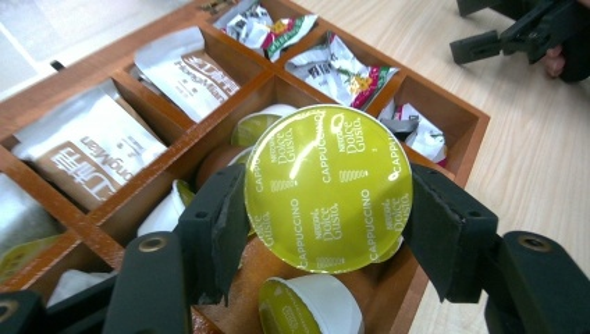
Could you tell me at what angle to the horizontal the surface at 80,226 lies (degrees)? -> 1
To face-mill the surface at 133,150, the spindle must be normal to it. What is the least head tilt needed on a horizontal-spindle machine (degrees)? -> 79
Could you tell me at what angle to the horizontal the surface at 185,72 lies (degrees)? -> 18
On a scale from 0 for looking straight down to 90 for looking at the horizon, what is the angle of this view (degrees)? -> 33
